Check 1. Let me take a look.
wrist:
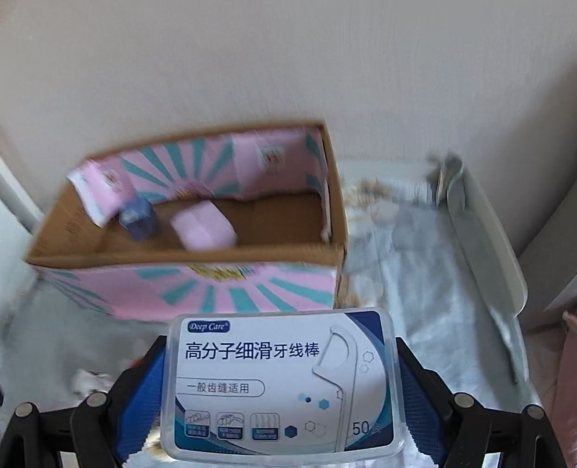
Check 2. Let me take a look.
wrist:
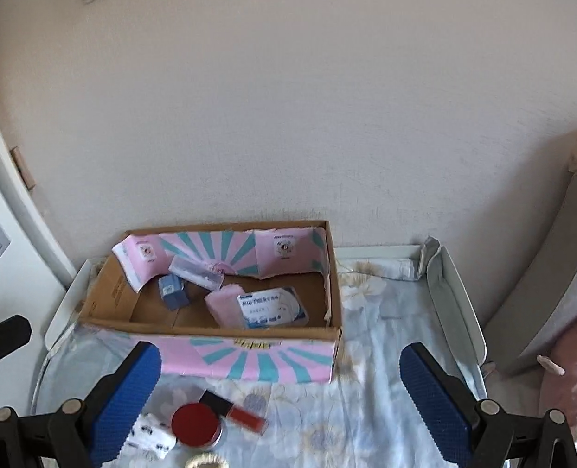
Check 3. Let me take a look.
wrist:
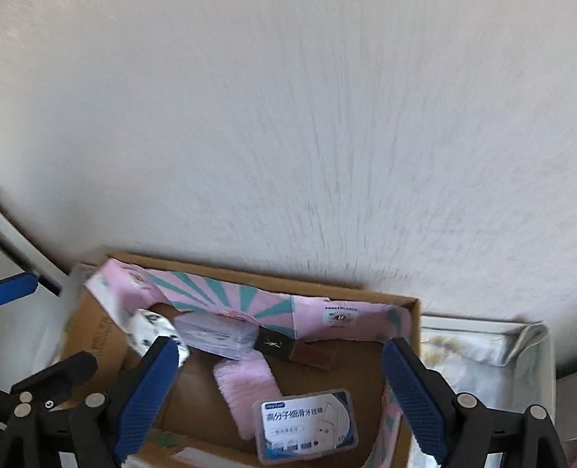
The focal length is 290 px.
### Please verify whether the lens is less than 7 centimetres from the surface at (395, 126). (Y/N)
N

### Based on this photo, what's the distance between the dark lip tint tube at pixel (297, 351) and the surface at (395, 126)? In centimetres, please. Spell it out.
Twenty-three centimetres

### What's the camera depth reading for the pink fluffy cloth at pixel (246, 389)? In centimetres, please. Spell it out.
Twenty-four centimetres

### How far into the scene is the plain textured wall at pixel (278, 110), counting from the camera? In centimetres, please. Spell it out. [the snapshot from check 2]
Thirty-two centimetres

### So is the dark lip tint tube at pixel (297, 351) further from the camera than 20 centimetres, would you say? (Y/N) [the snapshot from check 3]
Y

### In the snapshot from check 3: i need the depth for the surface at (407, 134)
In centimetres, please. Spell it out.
Thirteen centimetres

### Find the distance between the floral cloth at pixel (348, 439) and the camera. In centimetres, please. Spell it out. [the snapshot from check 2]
Twenty-seven centimetres

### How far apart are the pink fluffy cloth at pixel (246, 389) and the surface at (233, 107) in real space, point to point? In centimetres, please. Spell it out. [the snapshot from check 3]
Twenty-four centimetres

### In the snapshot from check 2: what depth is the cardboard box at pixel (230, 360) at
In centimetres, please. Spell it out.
Twenty-nine centimetres

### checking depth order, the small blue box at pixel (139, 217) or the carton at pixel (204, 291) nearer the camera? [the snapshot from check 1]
The carton

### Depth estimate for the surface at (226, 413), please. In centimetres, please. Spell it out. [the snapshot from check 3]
Twenty-six centimetres

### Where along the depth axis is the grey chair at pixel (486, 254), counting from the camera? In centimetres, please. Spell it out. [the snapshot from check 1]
Twenty-seven centimetres

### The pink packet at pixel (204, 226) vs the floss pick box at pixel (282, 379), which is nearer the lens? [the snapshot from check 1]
The floss pick box

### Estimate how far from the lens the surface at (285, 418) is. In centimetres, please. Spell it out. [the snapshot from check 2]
Twenty-nine centimetres

